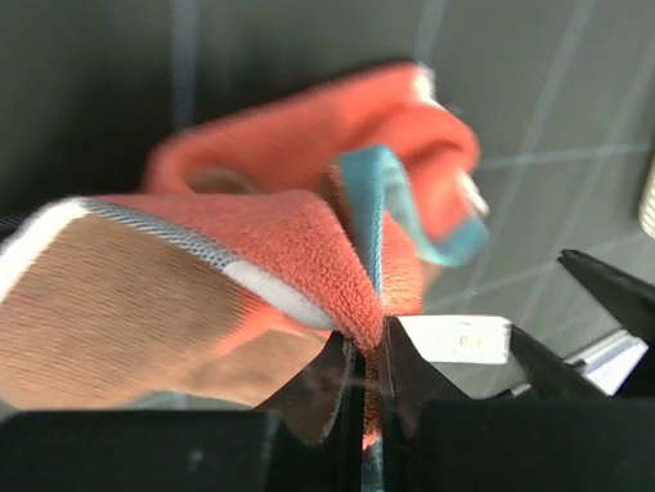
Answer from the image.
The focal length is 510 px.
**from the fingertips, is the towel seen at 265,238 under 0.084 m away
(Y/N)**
Y

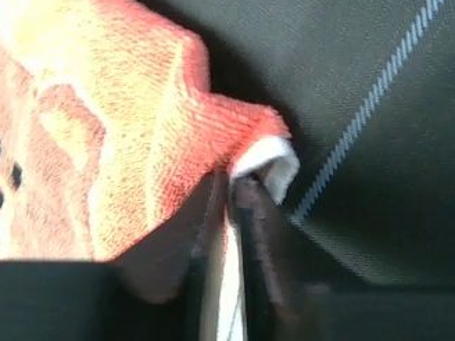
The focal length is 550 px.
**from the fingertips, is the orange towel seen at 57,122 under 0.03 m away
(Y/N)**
N

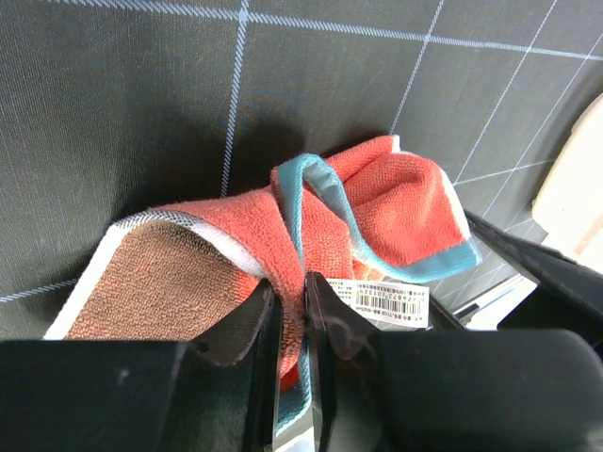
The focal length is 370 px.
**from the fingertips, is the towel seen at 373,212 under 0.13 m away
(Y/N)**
Y

